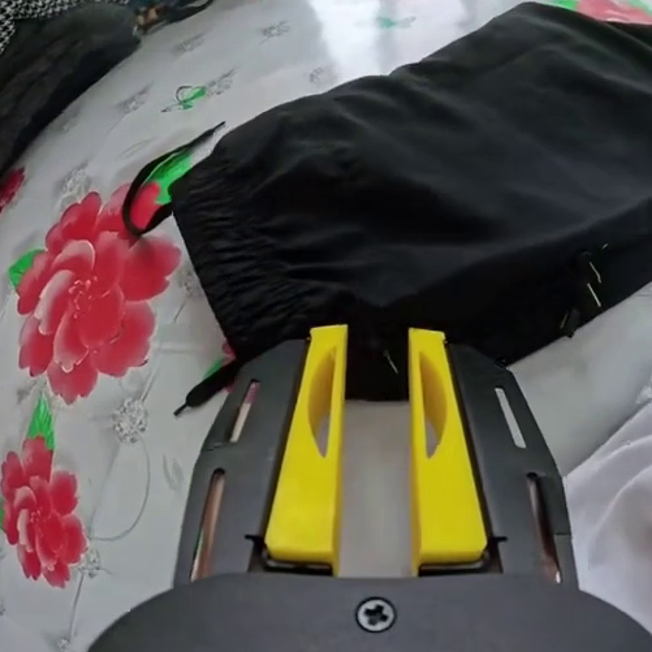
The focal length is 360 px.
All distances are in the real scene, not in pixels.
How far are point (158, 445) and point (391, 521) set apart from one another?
18.8 centimetres

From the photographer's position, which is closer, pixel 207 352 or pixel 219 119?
pixel 207 352

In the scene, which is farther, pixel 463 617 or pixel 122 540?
pixel 122 540

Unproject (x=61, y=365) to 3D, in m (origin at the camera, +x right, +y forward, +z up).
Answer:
(-0.265, 0.315, -0.037)

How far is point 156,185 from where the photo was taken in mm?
353

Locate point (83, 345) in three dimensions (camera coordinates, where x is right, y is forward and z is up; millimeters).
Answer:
(-235, 315, -18)

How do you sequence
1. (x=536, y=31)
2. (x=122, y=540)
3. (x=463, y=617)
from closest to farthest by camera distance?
1. (x=463, y=617)
2. (x=122, y=540)
3. (x=536, y=31)

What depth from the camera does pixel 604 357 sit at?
0.713ft

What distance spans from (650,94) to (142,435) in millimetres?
616

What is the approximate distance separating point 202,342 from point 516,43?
0.457 m

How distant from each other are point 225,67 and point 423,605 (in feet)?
1.792

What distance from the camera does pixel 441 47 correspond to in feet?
1.175

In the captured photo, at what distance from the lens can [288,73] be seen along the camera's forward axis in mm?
378

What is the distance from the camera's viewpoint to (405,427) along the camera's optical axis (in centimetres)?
23.5

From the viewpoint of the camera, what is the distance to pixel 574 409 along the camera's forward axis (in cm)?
21.3

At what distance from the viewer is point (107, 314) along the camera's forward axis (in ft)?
1.043

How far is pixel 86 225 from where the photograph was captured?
358 millimetres

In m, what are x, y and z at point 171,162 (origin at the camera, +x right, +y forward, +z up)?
(-0.173, 0.360, 0.175)

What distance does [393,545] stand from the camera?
21.5cm

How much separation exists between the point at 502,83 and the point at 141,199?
393mm

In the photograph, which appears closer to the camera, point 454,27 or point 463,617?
point 463,617

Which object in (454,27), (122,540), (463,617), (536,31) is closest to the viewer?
(463,617)

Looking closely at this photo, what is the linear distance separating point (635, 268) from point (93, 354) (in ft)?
1.587
